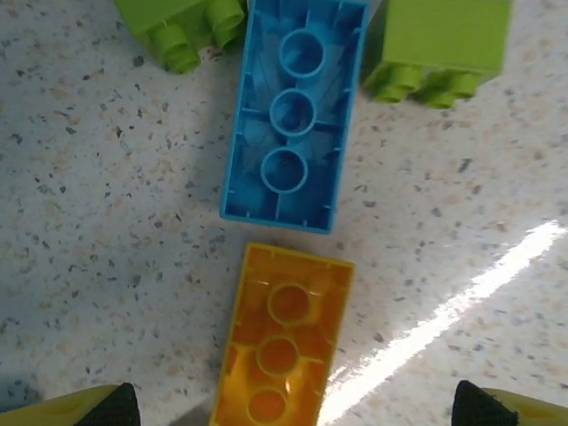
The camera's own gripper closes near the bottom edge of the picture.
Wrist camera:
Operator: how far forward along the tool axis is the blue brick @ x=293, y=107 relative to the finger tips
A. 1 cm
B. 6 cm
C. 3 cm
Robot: B.
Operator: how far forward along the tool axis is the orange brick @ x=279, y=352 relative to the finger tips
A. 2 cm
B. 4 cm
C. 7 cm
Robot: B.
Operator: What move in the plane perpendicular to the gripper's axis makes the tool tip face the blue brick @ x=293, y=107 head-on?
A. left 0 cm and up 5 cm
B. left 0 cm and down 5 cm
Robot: A.
